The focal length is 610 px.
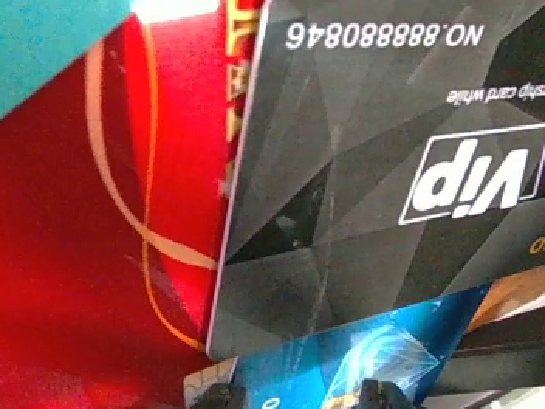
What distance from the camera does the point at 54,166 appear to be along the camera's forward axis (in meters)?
0.057

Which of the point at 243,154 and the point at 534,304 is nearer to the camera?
the point at 243,154

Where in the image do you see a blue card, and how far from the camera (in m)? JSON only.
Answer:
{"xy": [412, 350], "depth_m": 0.114}

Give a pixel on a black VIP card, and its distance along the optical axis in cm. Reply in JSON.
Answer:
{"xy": [459, 141], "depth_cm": 8.2}

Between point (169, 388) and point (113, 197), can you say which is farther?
point (169, 388)

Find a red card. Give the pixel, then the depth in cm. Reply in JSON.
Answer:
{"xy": [56, 265], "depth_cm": 6.4}

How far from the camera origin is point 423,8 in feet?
0.215

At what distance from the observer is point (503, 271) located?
111mm

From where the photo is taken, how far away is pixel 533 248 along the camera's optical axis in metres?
0.111

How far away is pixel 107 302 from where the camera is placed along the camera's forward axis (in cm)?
7.1

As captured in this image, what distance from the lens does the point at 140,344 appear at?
0.078m

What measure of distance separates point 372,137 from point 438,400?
9.5cm

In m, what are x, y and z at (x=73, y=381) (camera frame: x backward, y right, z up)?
(-0.077, -0.025, -0.022)

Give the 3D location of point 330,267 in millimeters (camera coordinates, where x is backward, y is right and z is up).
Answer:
(-86, 8, -9)

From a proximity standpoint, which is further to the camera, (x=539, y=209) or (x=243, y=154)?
(x=539, y=209)

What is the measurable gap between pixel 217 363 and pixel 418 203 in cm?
3.7

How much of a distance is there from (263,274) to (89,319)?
23 mm

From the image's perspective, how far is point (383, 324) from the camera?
4.03 inches

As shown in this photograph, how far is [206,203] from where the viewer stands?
0.069 metres
